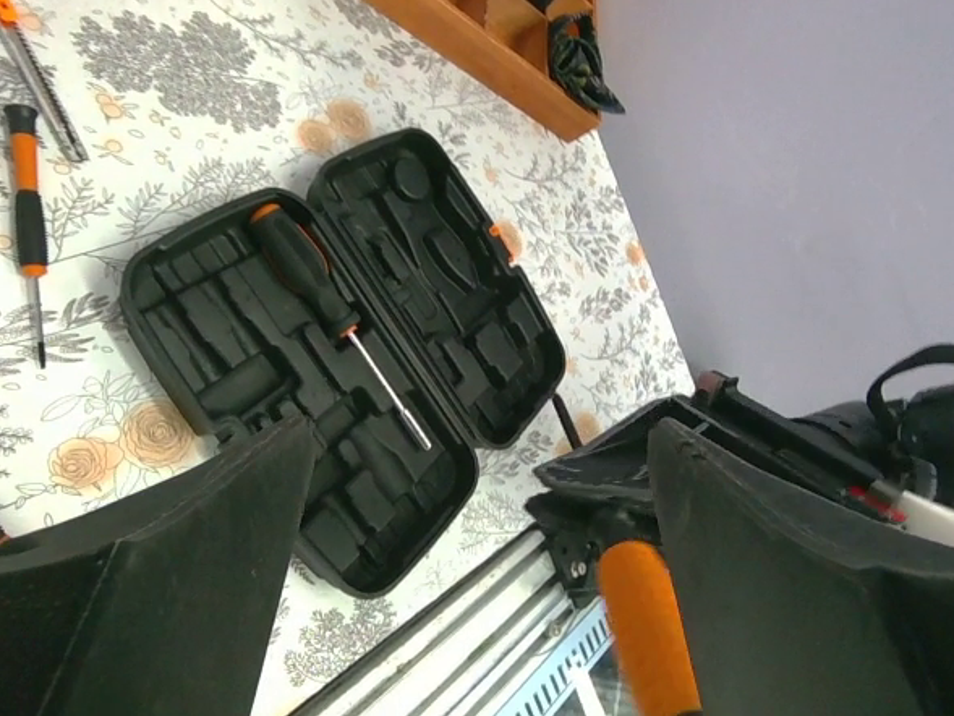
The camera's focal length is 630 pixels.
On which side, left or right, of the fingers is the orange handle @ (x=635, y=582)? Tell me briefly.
Confirmed: right.
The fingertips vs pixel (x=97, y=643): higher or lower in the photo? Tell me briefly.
The fingertips are higher in the photo.
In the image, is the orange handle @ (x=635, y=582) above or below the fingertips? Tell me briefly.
The orange handle @ (x=635, y=582) appears below the fingertips in the image.
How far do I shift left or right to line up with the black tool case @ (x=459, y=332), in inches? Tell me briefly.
Probably 0.9 inches to the left.
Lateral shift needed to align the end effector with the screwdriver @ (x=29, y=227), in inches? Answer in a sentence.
My estimate is 9.4 inches to the left.
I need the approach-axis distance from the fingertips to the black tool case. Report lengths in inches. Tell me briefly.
10.2 inches ahead.
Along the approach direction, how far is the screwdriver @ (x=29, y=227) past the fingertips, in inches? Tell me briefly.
Estimated 7.0 inches.
